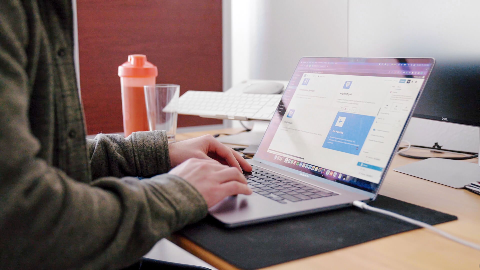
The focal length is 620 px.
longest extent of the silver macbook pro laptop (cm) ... 44.9
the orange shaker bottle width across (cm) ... 8.2
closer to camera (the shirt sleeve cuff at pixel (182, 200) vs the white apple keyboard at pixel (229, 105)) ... shirt sleeve cuff
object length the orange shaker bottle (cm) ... 19.7
